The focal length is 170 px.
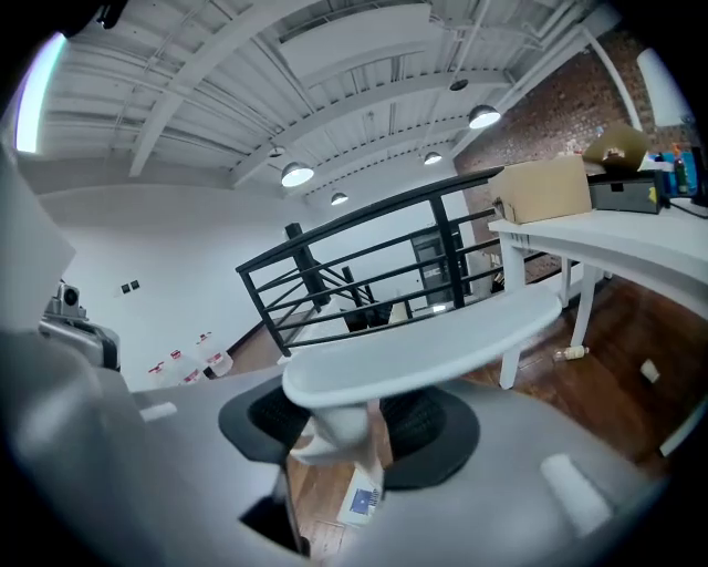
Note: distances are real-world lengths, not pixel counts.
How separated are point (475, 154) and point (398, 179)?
2.62 metres

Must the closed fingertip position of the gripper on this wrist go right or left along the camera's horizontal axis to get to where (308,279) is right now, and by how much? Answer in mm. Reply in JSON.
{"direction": "left", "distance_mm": 539}

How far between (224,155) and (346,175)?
4363 mm

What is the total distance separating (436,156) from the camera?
3.68 metres

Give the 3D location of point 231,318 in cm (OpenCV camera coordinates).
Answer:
(-183.3, 60.9, 224.4)

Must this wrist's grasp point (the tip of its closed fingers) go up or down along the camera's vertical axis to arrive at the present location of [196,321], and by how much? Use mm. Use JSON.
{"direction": "down", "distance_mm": 506}

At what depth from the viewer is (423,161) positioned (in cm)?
493.3

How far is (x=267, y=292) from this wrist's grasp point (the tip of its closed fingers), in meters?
3.39

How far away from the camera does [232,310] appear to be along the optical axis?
2299 millimetres

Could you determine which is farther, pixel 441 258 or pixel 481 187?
pixel 481 187

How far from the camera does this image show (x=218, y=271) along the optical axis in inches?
87.33

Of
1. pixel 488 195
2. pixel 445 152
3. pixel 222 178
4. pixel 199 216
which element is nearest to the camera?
pixel 199 216

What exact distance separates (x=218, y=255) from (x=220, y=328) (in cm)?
115.5

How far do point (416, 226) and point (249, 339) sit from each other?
19.666 feet

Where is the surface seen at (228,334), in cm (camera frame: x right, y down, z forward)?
(-180.5, 83.0, 209.7)

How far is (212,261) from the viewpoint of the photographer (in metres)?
2.16

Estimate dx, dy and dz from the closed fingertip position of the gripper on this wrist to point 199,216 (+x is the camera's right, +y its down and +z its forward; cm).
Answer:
(-236.5, -104.2, 190.8)

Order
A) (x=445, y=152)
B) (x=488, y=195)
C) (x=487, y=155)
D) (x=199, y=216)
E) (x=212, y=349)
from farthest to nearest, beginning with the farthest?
(x=445, y=152) → (x=488, y=195) → (x=487, y=155) → (x=199, y=216) → (x=212, y=349)

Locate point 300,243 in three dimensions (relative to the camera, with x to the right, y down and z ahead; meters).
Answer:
(-0.315, -0.229, 1.025)

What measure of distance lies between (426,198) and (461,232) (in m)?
6.20

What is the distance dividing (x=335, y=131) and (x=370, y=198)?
312.0 cm

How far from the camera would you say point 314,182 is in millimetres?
4349

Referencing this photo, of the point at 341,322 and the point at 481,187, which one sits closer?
the point at 341,322

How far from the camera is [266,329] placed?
2602 millimetres

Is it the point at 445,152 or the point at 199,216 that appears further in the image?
the point at 445,152

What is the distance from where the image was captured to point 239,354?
1.96 meters

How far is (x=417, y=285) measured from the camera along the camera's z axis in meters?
6.36
